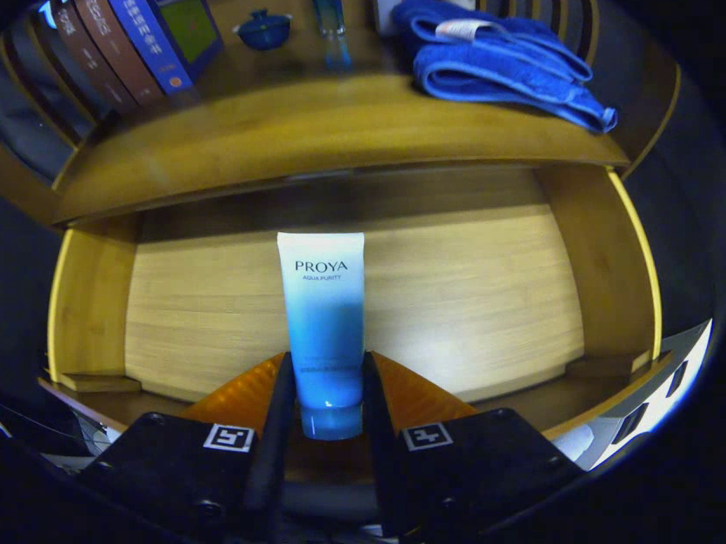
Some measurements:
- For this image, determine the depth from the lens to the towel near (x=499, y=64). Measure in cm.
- 13.0 centimeters
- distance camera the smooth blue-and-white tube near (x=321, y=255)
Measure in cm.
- 12.3 centimeters
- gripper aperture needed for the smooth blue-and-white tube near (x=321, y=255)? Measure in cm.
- 3.4 centimeters
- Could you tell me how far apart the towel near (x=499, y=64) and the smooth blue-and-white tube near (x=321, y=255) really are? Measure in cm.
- 19.0 centimeters
